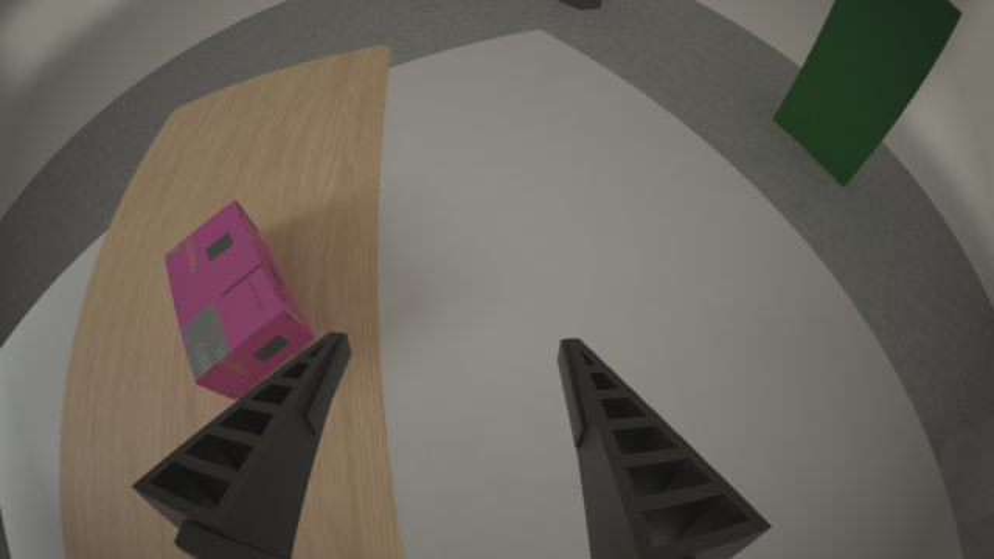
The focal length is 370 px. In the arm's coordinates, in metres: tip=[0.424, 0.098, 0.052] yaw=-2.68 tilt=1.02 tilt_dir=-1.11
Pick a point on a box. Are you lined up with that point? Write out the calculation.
Box: pixel (232, 305)
Where the gripper would land if it went straight down: (466, 399)
Gap right in the image ≈ -0.122 m
Gap up in the image ≈ 0.029 m
Image right, in the arm's axes = (cos(yaw), sin(yaw)) = (cos(-2.68), sin(-2.68)) = (-0.895, -0.445)
Image up, in the arm's axes = (-sin(yaw), cos(yaw)) = (0.445, -0.895)
Move = gap right × image right + gap up × image up = -0.122 × (-0.895, -0.445) + 0.029 × (0.445, -0.895) = (0.122, 0.028) m
New position = tip + move = (0.424, 0.098) + (0.122, 0.028) = (0.546, 0.126) m
Distance to move = √(0.122² + 0.028²) = 0.125 m
Lined up (within 0.02 m)? 0.125 ≥ 0.02, so no
